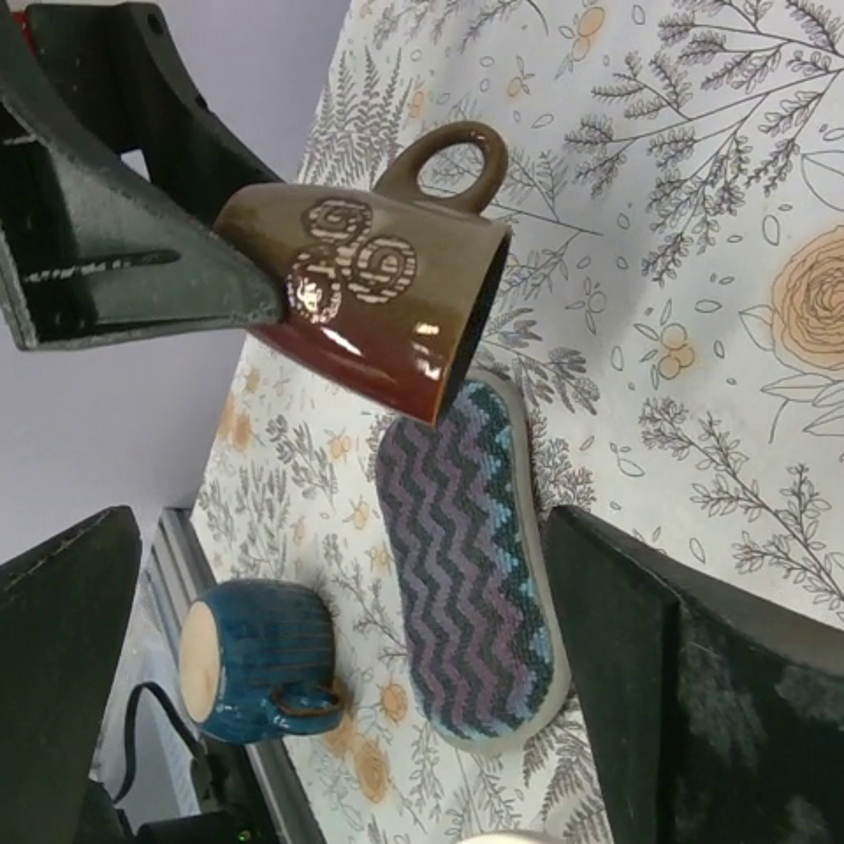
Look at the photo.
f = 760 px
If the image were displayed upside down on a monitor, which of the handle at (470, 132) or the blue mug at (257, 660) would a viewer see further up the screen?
the blue mug
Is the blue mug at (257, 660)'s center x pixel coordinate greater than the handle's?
no
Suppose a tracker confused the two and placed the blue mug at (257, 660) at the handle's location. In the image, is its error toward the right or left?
right
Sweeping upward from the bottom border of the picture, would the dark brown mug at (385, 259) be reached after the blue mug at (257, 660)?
yes
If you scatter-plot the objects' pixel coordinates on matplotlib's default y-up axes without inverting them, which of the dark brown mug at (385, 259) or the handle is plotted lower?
the handle
